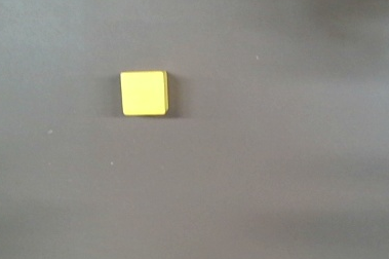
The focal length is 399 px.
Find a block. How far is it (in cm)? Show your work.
Pixel: (145, 93)
Edge pixels: (119, 94), (169, 92)
Size in the image = sqrt((169 - 119)^2 + (94 - 92)^2) = 50 px
Real size: about 5.7 cm
Distance from the camera = focal length * real size / size in the image = 399 * 5.7 / 50 = 45.5 cm
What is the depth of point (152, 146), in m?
0.53
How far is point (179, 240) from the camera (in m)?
0.56
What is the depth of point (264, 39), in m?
0.49
